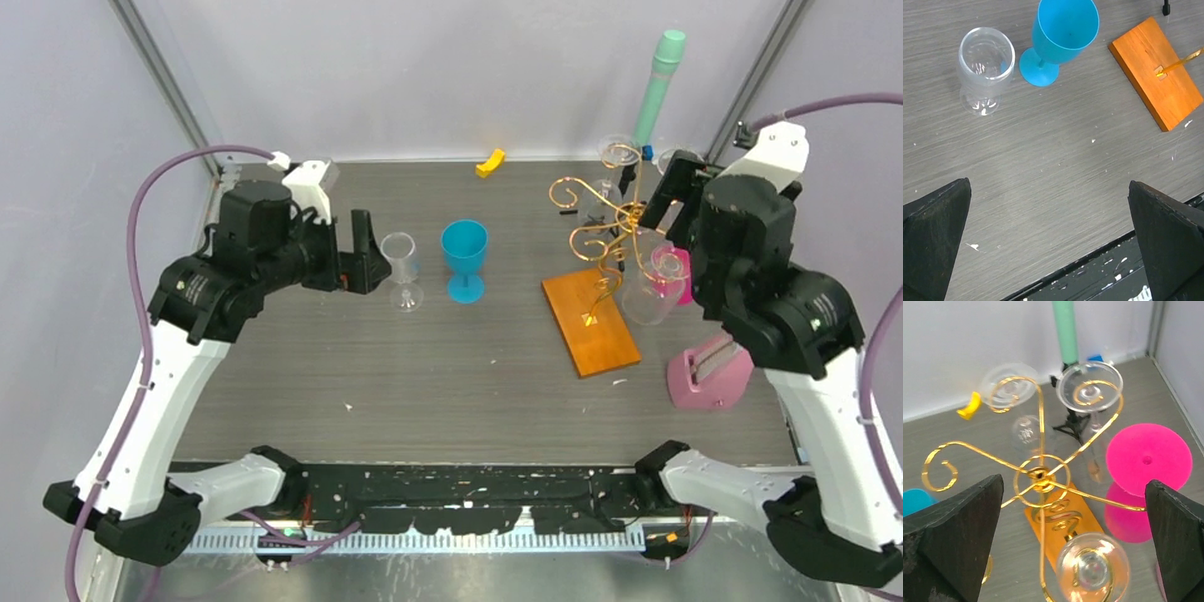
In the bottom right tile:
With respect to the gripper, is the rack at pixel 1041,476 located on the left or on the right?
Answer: left
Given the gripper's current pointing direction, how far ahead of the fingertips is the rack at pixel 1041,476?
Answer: approximately 7.2 centimetres
